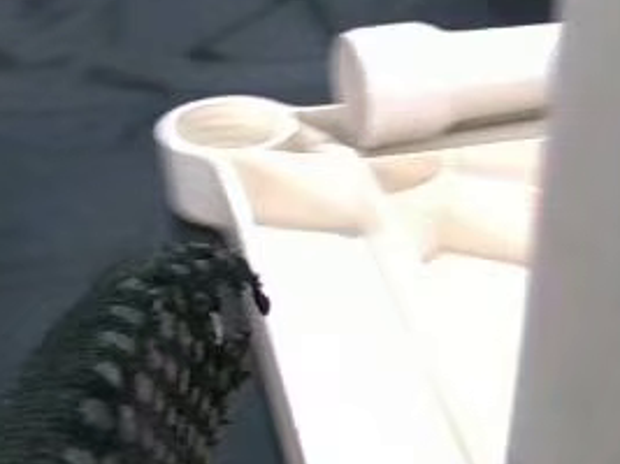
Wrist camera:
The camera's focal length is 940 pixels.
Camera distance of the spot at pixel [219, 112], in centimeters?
37.1 centimeters
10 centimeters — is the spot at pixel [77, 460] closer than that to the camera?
yes
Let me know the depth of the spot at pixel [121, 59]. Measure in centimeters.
53.1 centimeters
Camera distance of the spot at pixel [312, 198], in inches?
12.9 inches
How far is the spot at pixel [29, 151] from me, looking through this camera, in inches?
17.3 inches
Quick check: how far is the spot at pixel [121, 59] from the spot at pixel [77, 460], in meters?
0.485 meters
